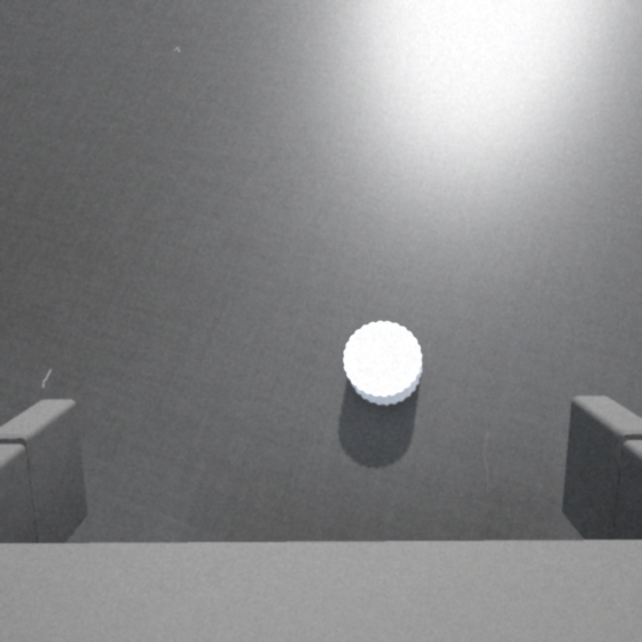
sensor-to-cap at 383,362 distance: 5.7 inches
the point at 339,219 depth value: 7.0 inches
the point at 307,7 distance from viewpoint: 8.4 inches
